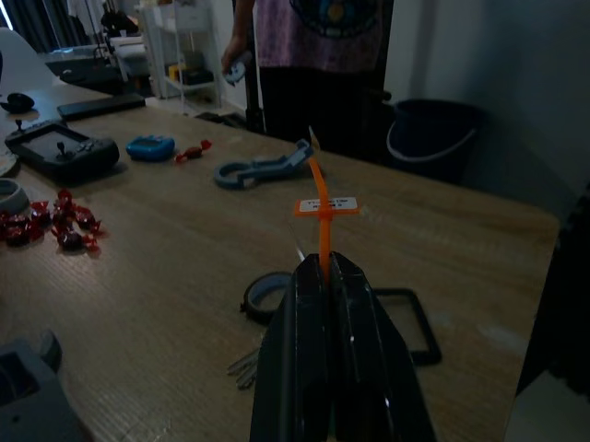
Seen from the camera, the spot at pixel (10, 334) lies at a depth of 300 mm.
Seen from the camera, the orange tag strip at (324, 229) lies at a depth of 125 mm.
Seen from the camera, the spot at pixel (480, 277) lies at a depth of 343 mm.
